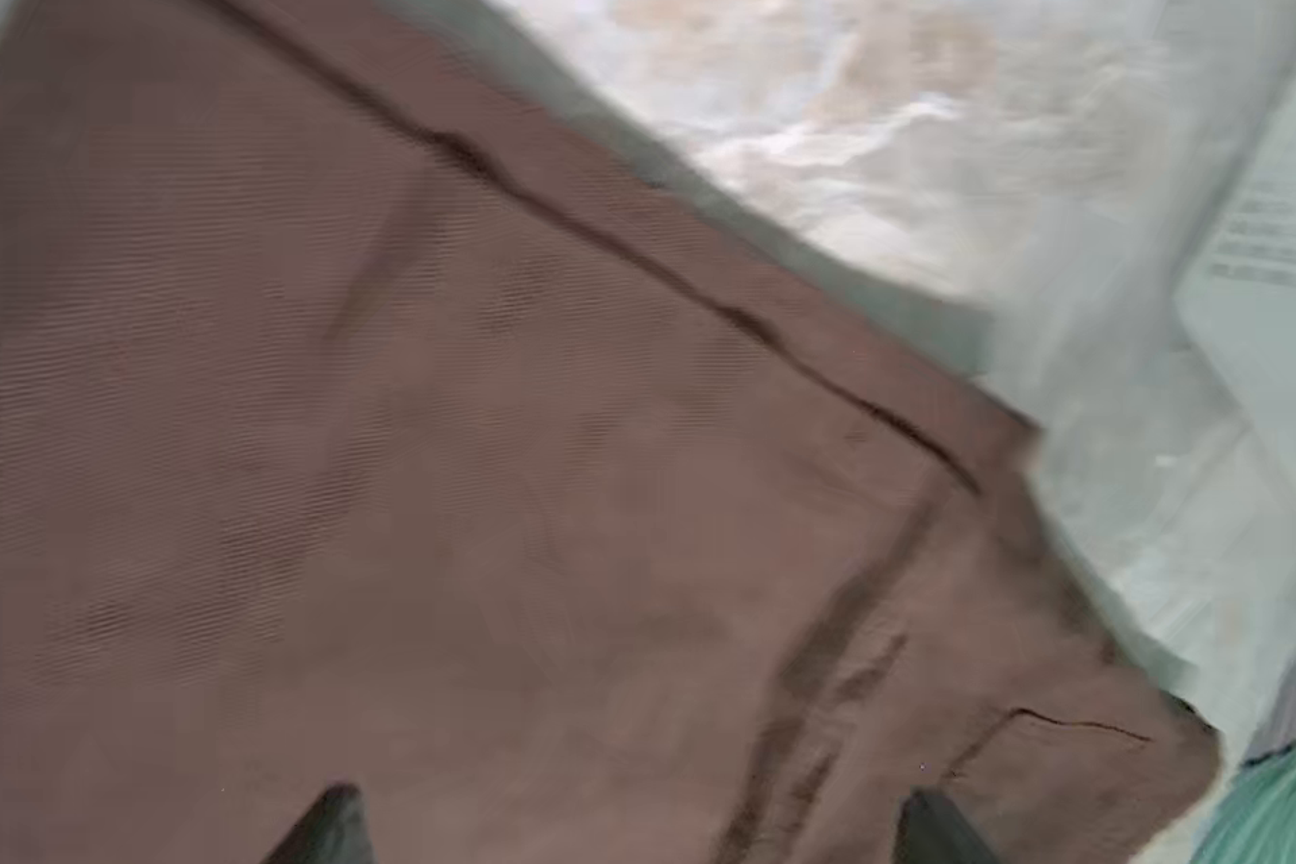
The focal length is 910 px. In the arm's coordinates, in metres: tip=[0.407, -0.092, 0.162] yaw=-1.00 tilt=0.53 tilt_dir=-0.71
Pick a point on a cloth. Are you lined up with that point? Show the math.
Cloth: pixel (267, 389)
Spot straight below the gripper: (315, 357)
Offset right in the image ≈ -0.011 m
Offset up in the image ≈ -0.005 m
Image right, in the arm's axes = (cos(yaw), sin(yaw)) = (cos(-1.00), sin(-1.00)) = (0.540, -0.841)
Image up, in the arm's axes = (-sin(yaw), cos(yaw)) = (0.841, 0.540)
Move = offset right × image right + offset up × image up = -0.011 × (0.540, -0.841) + (-0.005) × (0.841, 0.540) = (-0.010, 0.007) m
Goal = tip + move = (0.407, -0.092) + (-0.010, 0.007) = (0.397, -0.085) m
Distance to move = √((-0.010)² + 0.007²) = 0.012 m
Lined up (within 0.02 m)? 0.012 < 0.02, so yes
